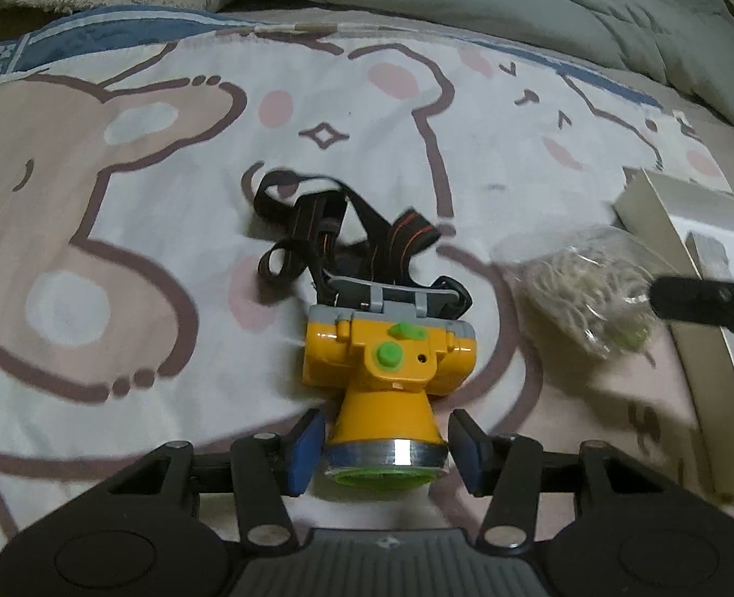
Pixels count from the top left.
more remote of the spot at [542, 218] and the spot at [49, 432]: The spot at [542, 218]
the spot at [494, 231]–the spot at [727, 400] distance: 20.8 centimetres
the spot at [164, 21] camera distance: 31.9 centimetres
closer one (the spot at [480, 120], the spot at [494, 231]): The spot at [494, 231]
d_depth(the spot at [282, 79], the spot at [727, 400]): 12.3 centimetres
